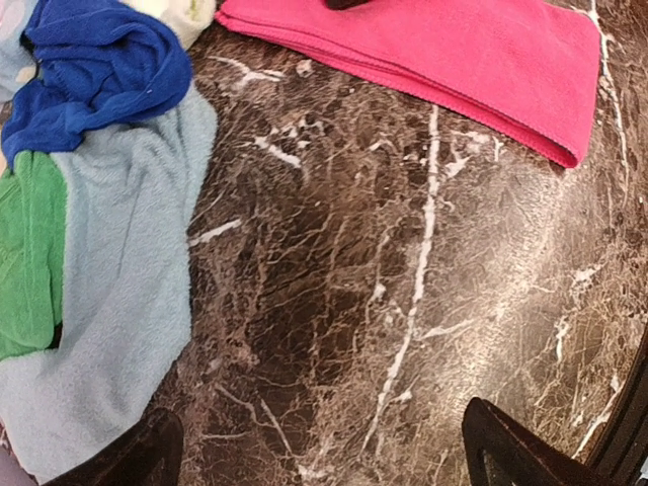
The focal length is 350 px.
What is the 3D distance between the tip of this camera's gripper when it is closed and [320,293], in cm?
12.7

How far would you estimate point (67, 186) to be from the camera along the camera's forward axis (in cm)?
22.3

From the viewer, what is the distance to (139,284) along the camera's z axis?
7.90 inches

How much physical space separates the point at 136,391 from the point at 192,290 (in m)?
0.086

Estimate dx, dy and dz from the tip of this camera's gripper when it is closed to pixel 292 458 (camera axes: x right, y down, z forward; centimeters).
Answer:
(-1.9, 9.3, 11.6)

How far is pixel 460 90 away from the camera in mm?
203

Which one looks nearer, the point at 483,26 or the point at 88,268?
the point at 483,26

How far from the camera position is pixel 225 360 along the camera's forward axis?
0.221 metres

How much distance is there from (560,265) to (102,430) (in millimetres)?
349

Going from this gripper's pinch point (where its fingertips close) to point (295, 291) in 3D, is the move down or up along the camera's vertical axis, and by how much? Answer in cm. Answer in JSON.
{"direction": "up", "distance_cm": 2.4}

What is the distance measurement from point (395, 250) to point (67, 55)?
29.3 cm

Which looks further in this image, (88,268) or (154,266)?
(88,268)

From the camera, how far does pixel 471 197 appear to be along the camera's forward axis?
0.691 ft

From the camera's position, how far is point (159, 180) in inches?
8.18

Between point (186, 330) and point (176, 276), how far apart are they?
0.119 ft

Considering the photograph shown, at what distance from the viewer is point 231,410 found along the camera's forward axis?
0.217 metres

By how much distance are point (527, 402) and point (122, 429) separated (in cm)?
29.3

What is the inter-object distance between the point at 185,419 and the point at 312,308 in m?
0.128

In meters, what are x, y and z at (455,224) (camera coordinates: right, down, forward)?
(0.090, -0.013, 0.210)

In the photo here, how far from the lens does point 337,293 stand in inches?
8.51

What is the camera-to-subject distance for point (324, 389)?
8.31 inches

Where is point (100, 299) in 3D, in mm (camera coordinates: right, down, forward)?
(-166, 42, 231)

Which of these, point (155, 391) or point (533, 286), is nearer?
point (533, 286)

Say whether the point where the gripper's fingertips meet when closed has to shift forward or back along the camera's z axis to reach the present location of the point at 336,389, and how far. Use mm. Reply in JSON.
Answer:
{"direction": "forward", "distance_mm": 118}

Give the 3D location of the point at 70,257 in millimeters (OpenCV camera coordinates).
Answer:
(-191, 10, 224)
